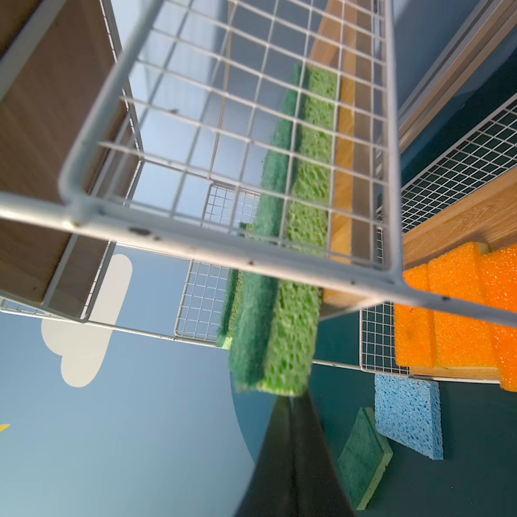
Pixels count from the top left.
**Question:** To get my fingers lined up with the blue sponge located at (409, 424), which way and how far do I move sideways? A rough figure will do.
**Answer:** 16cm to the right.

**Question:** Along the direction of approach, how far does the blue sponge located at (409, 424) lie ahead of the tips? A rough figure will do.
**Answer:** Approx. 17cm.

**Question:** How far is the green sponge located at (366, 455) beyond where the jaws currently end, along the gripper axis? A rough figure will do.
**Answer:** Approx. 19cm.

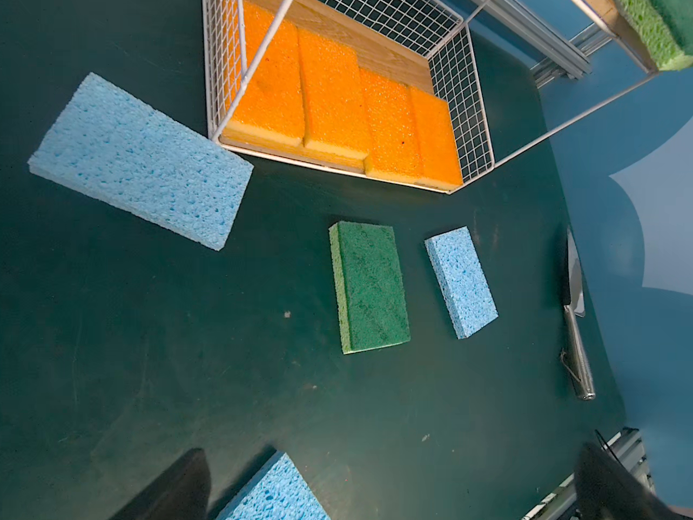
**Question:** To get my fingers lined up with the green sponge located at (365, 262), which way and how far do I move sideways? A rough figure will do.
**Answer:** 3cm to the left.

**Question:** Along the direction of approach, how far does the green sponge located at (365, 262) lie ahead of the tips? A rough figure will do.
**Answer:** Approx. 24cm.

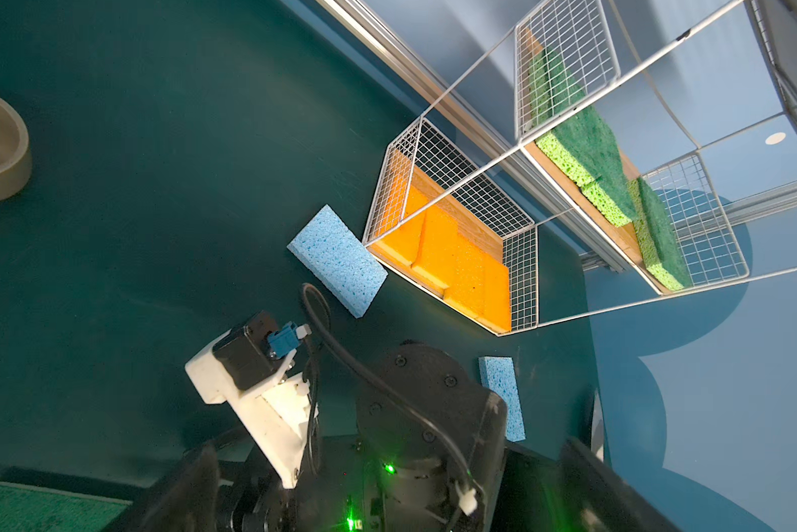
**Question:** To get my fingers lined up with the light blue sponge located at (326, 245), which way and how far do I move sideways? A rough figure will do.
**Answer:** 7cm to the left.

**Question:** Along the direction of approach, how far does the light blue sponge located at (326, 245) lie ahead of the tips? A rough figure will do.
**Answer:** Approx. 29cm.

